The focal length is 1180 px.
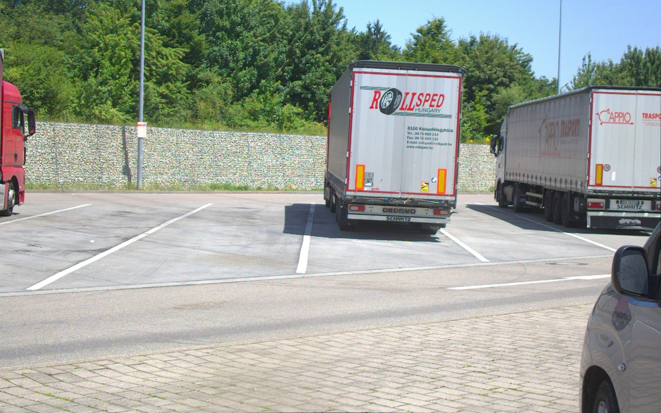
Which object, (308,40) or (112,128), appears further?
(308,40)

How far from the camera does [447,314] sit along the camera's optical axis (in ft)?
43.3

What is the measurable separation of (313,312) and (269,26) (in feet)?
151

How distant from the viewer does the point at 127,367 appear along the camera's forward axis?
8367mm

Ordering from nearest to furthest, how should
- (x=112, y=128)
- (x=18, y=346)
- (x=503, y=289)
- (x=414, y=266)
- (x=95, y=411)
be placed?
(x=95, y=411) → (x=18, y=346) → (x=503, y=289) → (x=414, y=266) → (x=112, y=128)

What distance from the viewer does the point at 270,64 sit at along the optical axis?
188ft

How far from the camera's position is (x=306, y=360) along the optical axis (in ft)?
29.6

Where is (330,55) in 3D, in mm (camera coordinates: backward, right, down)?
(-59754, 97, -7410)

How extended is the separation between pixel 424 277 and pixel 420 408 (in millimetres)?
11360

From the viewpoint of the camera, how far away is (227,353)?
908 cm

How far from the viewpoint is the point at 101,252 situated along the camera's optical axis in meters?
21.0

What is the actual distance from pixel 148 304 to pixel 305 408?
23.4 ft

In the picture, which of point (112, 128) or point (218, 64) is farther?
point (218, 64)

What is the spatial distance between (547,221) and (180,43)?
24.1 m

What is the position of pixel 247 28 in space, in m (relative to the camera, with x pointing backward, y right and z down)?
(-57.18, -3.93, -8.40)

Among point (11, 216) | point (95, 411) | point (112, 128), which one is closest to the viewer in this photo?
point (95, 411)

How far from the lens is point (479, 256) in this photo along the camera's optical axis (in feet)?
77.6

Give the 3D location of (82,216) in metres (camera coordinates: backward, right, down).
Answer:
(-30.06, -6.26, 0.36)

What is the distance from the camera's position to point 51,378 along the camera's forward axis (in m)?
7.89

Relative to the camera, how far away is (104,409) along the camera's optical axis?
705 cm

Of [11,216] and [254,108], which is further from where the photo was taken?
[254,108]

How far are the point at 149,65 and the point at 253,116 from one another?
6.09m

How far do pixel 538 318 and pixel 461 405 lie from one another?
14.8 feet
